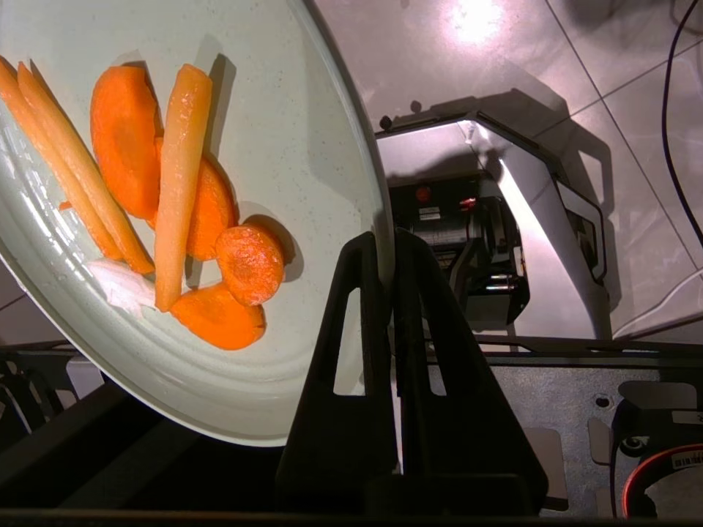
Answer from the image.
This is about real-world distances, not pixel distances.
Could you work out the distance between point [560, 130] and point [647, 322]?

529 millimetres

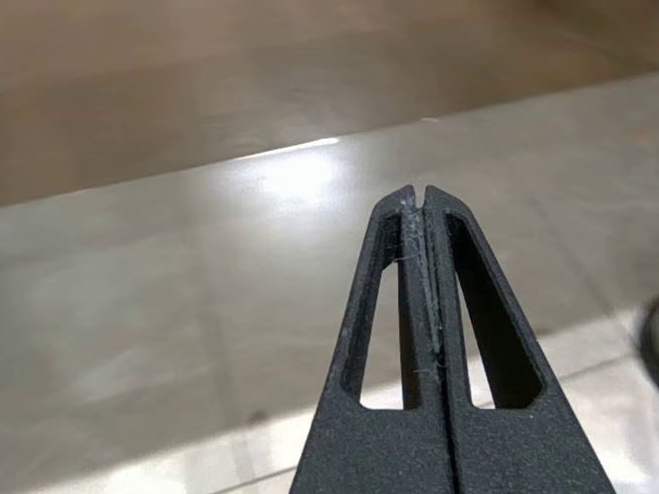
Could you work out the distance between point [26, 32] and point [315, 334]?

1134 millimetres

